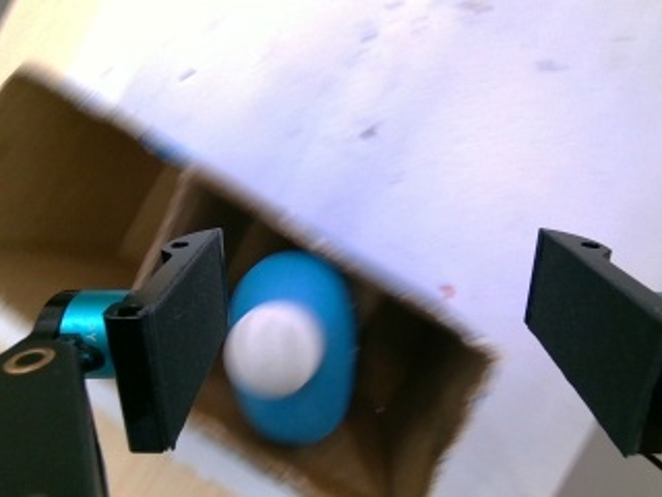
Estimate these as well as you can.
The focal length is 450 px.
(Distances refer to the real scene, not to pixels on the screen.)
Between the point at 632,59 and the point at 584,27, the distance is 4.2 cm.
The camera depth at the point at 245,42 is 35.7 cm.
Measured from the camera, the point at 632,59 is 32.9 cm away.
The point at 574,456 sits 33.2 cm from the camera.
Seen from the camera, the point at 584,27 lies at a depth of 33.3 cm.
The point at 303,77 lies at roughly 35.3 cm from the camera.
The depth of the point at 50,121 is 23.9 cm.
